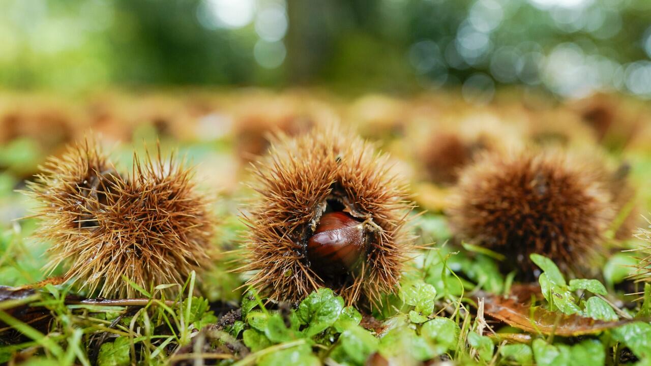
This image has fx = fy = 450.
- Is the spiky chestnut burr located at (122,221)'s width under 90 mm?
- yes
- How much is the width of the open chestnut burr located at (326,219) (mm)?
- That'd be about 54 mm.
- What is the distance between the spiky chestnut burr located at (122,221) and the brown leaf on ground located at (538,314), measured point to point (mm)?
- Roughly 140 mm in a straight line.
